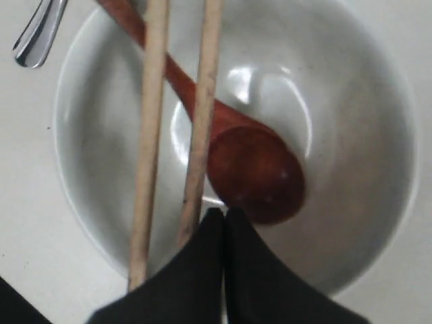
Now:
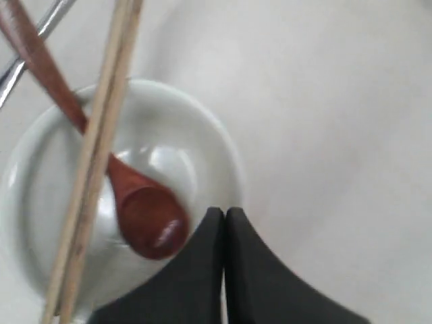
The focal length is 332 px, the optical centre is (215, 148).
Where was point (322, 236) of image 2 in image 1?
out of view
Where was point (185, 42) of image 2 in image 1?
out of view
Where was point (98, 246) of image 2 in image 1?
[182, 203]
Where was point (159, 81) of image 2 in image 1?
out of view
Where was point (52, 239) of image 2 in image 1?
[124, 193]
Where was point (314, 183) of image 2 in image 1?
out of view
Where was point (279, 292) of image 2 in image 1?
on the gripper
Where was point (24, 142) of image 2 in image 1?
[73, 62]
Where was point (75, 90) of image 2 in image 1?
out of view
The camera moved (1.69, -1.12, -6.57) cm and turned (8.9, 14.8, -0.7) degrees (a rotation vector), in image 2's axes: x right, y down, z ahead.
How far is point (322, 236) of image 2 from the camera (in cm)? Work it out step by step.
Same point in image 1: out of view, so can't triangulate
Estimated depth ≈ 22.8 cm
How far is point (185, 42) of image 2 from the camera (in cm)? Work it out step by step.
Same point in image 1: out of view, so can't triangulate
Estimated depth ≈ 22.8 cm
